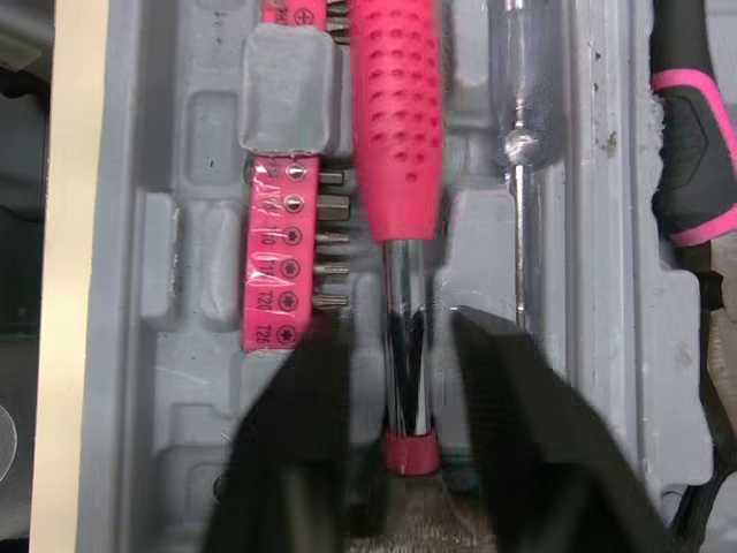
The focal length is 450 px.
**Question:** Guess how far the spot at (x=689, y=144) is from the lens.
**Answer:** 0.111 m

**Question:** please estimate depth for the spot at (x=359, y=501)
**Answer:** 0.105 m

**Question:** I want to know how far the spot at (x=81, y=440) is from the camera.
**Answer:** 0.100 m

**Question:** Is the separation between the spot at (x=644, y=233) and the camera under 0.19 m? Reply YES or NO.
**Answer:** YES

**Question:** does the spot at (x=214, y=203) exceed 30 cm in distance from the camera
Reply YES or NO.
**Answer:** NO

